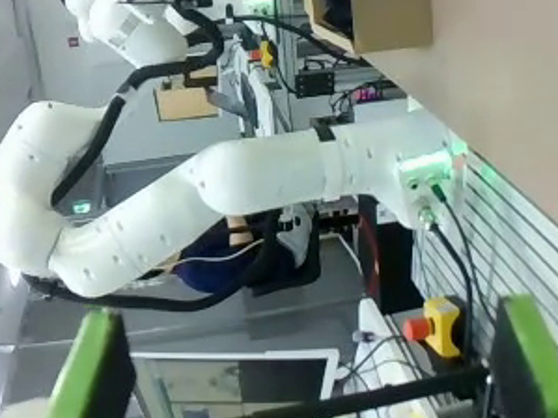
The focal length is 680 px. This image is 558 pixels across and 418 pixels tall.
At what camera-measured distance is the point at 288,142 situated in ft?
3.214

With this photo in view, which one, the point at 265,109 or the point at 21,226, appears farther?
the point at 265,109

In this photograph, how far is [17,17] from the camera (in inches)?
221.02

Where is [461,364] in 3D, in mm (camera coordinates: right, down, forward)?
(293, 255, 1037)

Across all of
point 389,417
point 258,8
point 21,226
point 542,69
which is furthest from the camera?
point 258,8

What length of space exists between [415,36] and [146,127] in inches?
219.58

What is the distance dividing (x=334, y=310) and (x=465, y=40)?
4064 millimetres

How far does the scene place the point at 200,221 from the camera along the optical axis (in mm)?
993

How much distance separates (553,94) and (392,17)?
9.34 inches

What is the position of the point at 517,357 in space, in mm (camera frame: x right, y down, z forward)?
(45, 29, 120)

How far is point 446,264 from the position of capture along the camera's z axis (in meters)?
1.073

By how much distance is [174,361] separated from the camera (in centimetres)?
110.0

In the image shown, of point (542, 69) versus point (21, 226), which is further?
point (21, 226)

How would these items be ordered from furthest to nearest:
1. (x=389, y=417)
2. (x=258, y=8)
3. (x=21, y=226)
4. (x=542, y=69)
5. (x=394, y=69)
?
(x=258, y=8), (x=389, y=417), (x=21, y=226), (x=394, y=69), (x=542, y=69)

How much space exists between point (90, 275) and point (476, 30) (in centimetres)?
67.6

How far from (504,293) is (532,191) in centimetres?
40.8

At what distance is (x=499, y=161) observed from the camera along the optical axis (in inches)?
22.18

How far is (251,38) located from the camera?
2.818 m

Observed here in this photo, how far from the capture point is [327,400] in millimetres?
729

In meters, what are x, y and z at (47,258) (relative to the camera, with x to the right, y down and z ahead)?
(-0.357, 0.081, 0.996)

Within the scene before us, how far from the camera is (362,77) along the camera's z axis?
2.672m

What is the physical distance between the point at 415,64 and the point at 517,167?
23.9cm

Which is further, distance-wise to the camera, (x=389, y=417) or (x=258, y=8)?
(x=258, y=8)
